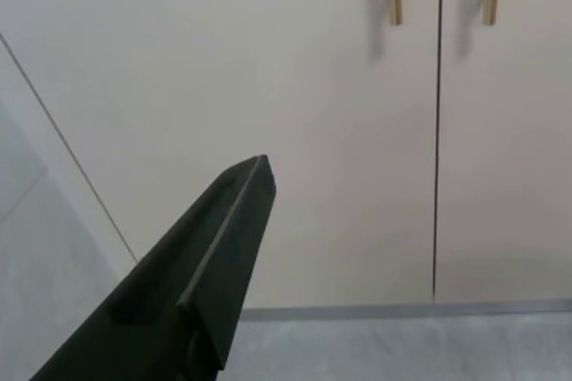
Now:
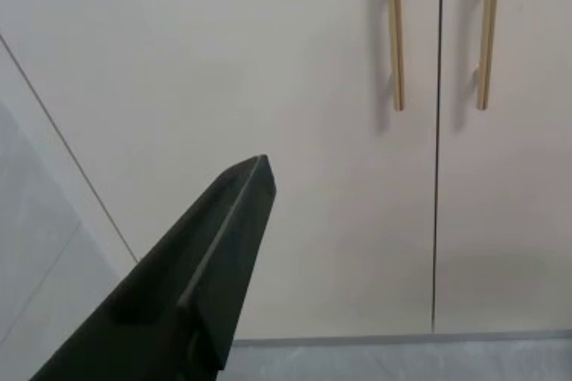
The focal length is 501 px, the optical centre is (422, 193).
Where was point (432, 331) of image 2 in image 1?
[433, 300]
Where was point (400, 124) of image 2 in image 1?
[397, 52]
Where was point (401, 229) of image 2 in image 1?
[400, 181]
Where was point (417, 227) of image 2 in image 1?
[416, 179]
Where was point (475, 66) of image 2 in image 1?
out of view
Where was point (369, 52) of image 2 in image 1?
out of view
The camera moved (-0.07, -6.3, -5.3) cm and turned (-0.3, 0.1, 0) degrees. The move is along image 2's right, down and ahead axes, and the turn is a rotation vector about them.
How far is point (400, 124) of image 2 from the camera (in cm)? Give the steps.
Same point in image 1: (397, 52)
Lens distortion: small
Without the rotation = (397, 52) rotated by (0.3, -0.1, 0) degrees = (396, 49)
Disparity in y = 49 − 124 = -75 px
Pixels from centre = 49 − 193 = -144 px
Depth = (focal length × move down − pixels from centre × move ahead) / disparity = (501 × (-6.3) − (-144) × (-5.3)) / (-75) = (-3156.3 − 763.2) / (-75) = -3919.5 / (-75) = 52.3 cm
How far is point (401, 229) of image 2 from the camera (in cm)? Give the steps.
Same point in image 1: (400, 181)
Lens distortion: small
Without the rotation = (400, 181) rotated by (0.3, -0.1, 0) degrees = (399, 178)
Disparity in y = 178 − 229 = -51 px
Pixels from centre = 178 − 193 = -15 px
Depth = (focal length × move down − pixels from centre × move ahead) / disparity = (501 × (-6.3) − (-15) × (-5.3)) / (-51) = (-3156.3 − 79.5) / (-51) = -3235.8 / (-51) = 63.4 cm
